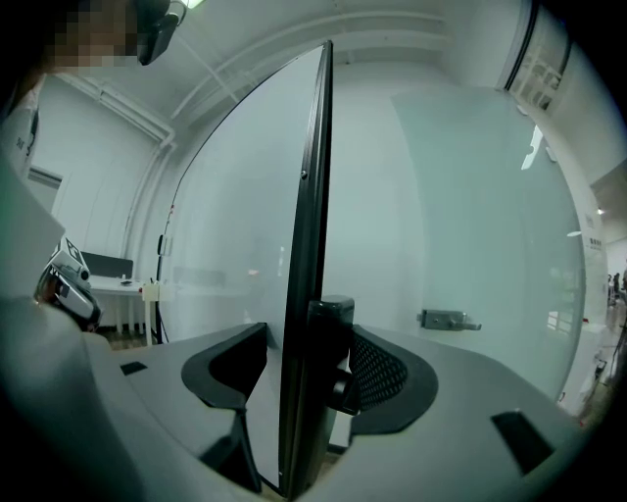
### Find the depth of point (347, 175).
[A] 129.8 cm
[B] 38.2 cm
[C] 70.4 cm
[C]

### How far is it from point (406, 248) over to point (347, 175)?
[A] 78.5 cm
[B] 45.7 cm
[B]

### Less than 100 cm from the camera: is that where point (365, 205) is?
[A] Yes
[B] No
[A]

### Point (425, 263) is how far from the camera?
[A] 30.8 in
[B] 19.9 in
[B]

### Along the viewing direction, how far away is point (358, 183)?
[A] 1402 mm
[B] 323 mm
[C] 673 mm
[C]

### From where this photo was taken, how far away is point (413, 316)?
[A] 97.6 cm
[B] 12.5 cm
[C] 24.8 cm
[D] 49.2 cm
[D]

